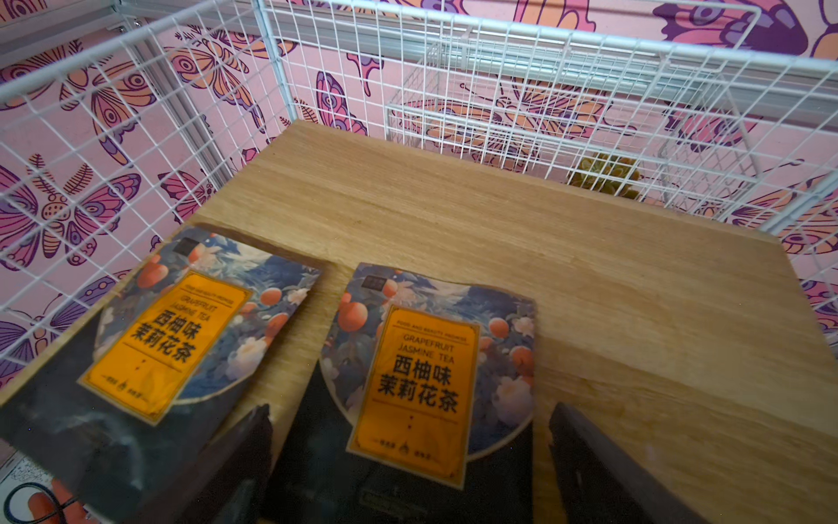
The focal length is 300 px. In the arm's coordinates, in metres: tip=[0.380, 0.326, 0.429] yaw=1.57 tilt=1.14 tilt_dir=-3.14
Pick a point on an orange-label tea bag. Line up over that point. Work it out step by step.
Orange-label tea bag: at (414, 421)
Where the gripper would land: (413, 427)
Gap right in the picture ≈ 0.000 m
Gap up in the picture ≈ 0.001 m
Picture right, in the arm's axes = (cos(yaw), sin(yaw)) = (cos(1.57), sin(1.57)) = (0.001, 1.000)
Picture up, in the arm's axes = (-sin(yaw), cos(yaw)) = (-1.000, 0.001)
Move = gap right × picture right + gap up × picture up = 0.000 × (0.001, 1.000) + 0.001 × (-1.000, 0.001) = (-0.001, 0.000) m
Target = tip + move = (0.380, 0.326) + (-0.001, 0.000) = (0.379, 0.326) m
Distance to move = √((-0.001)² + 0.000²) = 0.001 m
Lined up already (within 0.02 m)? 0.001 < 0.02, so yes
